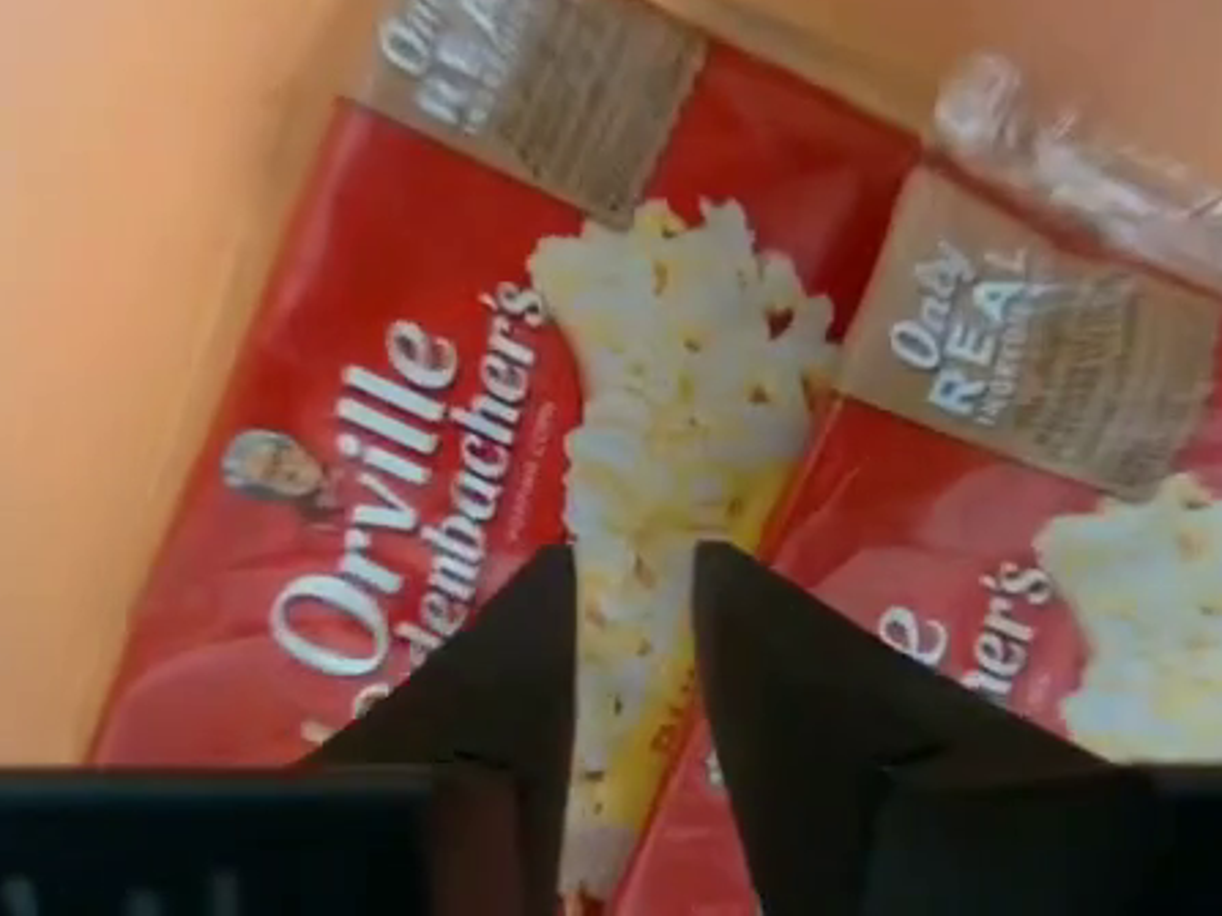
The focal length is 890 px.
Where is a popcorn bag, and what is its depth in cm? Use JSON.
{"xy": [531, 373], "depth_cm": 12.3}
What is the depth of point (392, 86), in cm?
11.5
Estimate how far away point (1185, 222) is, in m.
0.125
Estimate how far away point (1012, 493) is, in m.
0.127
